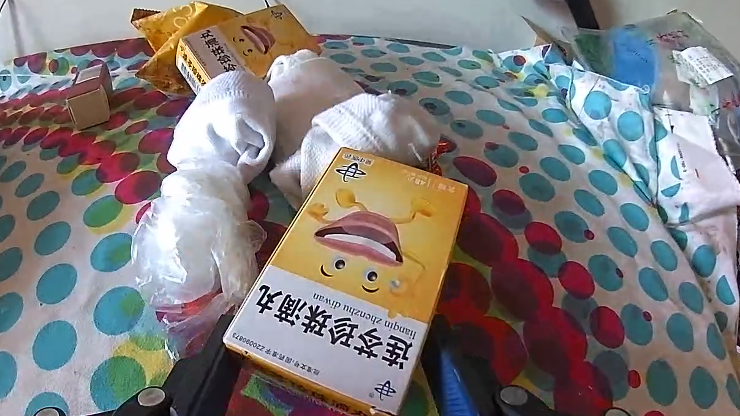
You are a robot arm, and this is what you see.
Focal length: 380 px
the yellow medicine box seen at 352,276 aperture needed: 5 centimetres
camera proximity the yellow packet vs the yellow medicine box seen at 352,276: The yellow medicine box
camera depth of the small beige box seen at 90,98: 23 centimetres
